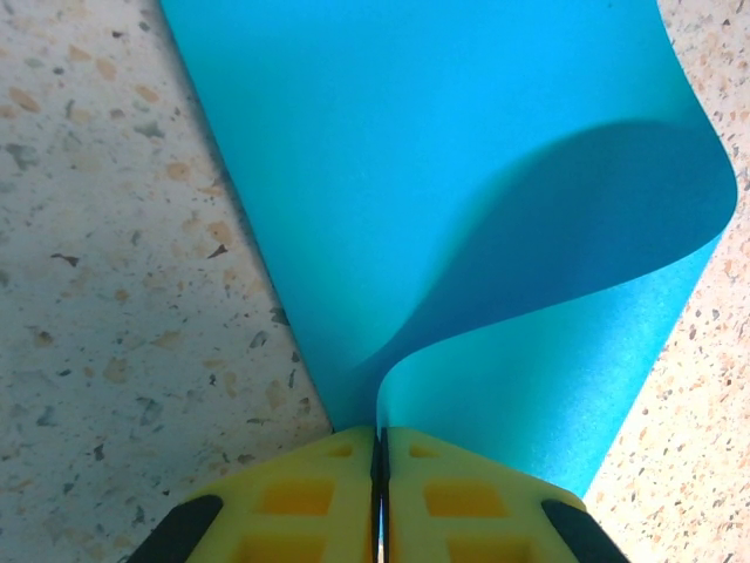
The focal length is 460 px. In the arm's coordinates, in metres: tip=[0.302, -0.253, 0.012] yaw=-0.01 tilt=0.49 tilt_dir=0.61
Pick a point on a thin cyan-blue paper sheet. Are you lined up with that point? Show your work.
Thin cyan-blue paper sheet: at (485, 187)
Where the gripper would land: (377, 444)
Offset right in the image ≈ 0.023 m
Offset up in the image ≈ 0.052 m
Image right, in the arm's axes = (cos(yaw), sin(yaw)) = (cos(-0.01), sin(-0.01)) = (1.000, -0.010)
Image up, in the arm's axes = (-sin(yaw), cos(yaw)) = (0.010, 1.000)
Move = offset right × image right + offset up × image up = 0.023 × (1.000, -0.010) + 0.052 × (0.010, 1.000) = (0.024, 0.052) m
New position = tip + move = (0.302, -0.253) + (0.024, 0.052) = (0.326, -0.201) m
Distance to move = √(0.024² + 0.052²) = 0.057 m
Lined up (within 0.02 m)? 0.057 ≥ 0.02, so no
